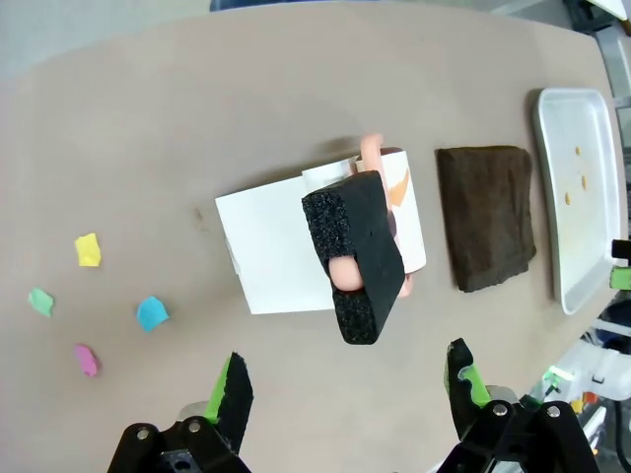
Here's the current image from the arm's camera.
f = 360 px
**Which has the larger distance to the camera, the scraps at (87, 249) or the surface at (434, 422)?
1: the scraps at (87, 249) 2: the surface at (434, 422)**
2

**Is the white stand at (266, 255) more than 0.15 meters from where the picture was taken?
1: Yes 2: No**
1

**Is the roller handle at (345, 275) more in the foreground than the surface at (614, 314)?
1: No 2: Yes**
2

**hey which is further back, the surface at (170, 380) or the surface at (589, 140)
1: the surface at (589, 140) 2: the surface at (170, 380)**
1

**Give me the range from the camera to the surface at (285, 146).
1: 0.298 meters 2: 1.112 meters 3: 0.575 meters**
1

